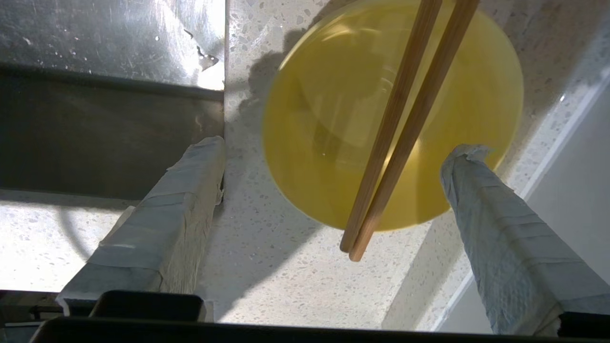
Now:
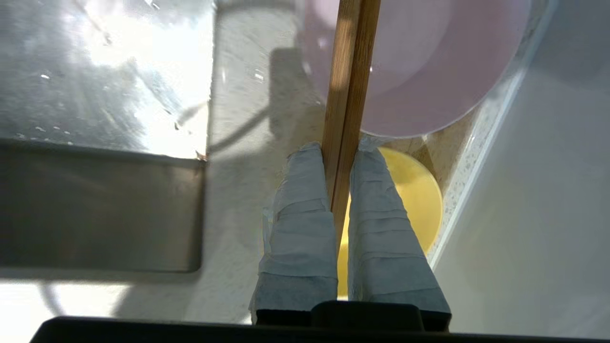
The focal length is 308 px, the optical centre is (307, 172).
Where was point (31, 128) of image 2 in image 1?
[55, 54]
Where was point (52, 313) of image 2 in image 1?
[73, 241]
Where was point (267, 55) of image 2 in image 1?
out of view
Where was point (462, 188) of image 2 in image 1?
[588, 96]
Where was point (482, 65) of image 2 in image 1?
out of view
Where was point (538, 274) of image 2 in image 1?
out of view
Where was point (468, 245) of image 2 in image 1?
[585, 180]
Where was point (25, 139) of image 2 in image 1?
[50, 66]
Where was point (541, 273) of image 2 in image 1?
out of view
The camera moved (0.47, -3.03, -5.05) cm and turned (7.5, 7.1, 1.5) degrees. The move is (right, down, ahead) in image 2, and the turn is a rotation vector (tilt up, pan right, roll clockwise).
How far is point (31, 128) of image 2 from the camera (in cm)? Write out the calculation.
Match in image 1: (55, 54)
Lens distortion: small
Without the rotation = (55, 54) rotated by (-7.5, -7.1, -1.5) degrees = (-6, 95)
Disparity in x = -6 - 31 = -37 px
Pixels from centre = -6 - 307 = -313 px
Depth = (focal length * move right - pixels from centre * move ahead) / disparity = (308 * 0.47 - (-313) * (-5.05)) / (-37) = (144.76 - 1580.65) / (-37) = -1435.89 / (-37) = 38.8 cm
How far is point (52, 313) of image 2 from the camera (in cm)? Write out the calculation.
Match in image 1: (73, 241)
Lens distortion: small
Without the rotation = (73, 241) rotated by (-7.5, -7.1, -1.5) degrees = (-4, 304)
Disparity in x = -4 - 52 = -56 px
Pixels from centre = -4 - 307 = -311 px
Depth = (focal length * move right - pixels from centre * move ahead) / disparity = (308 * 0.47 - (-311) * (-5.05)) / (-56) = (144.76 - 1570.55) / (-56) = -1425.79 / (-56) = 25.5 cm
